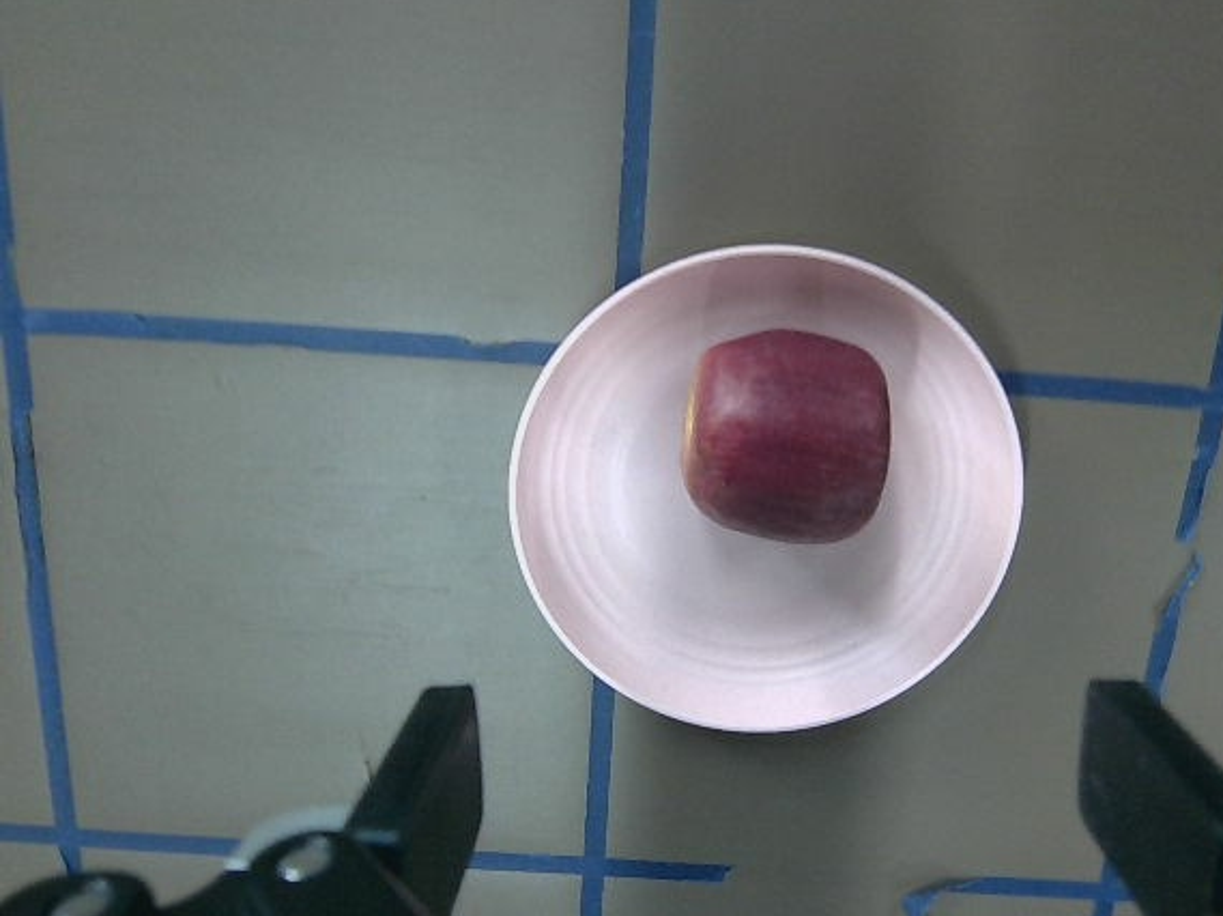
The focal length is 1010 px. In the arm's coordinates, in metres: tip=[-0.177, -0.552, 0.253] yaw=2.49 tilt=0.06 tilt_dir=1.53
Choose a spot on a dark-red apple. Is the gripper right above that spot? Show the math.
Dark-red apple: at (785, 431)
Going straight down, the gripper lands at: (735, 452)
Gap right in the picture ≈ 0.016 m
Gap up in the picture ≈ 0.007 m
Picture right, in the arm's axes = (cos(yaw), sin(yaw)) = (cos(2.49), sin(2.49)) = (-0.795, 0.606)
Picture up, in the arm's axes = (-sin(yaw), cos(yaw)) = (-0.606, -0.795)
Move = gap right × picture right + gap up × picture up = 0.016 × (-0.795, 0.606) + 0.007 × (-0.606, -0.795) = (-0.017, 0.004) m
New position = tip + move = (-0.177, -0.552) + (-0.017, 0.004) = (-0.194, -0.548) m
Length of the move = √((-0.017)² + 0.004²) = 0.017 m
Lined up (within 0.02 m)? 0.017 < 0.02, so yes
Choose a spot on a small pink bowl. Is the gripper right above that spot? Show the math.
Small pink bowl: at (727, 631)
Going straight down, the gripper lands at: (735, 452)
Gap right in the picture ≈ -0.002 m
Gap up in the picture ≈ -0.096 m
Picture right, in the arm's axes = (cos(yaw), sin(yaw)) = (cos(2.49), sin(2.49)) = (-0.795, 0.606)
Picture up, in the arm's axes = (-sin(yaw), cos(yaw)) = (-0.606, -0.795)
Move = gap right × picture right + gap up × picture up = -0.002 × (-0.795, 0.606) + (-0.096) × (-0.606, -0.795) = (0.060, 0.075) m
New position = tip + move = (-0.177, -0.552) + (0.060, 0.075) = (-0.117, -0.477) m
Length of the move = √(0.060² + 0.075²) = 0.096 m
Lined up (within 0.02 m)? 0.096 ≥ 0.02, so no
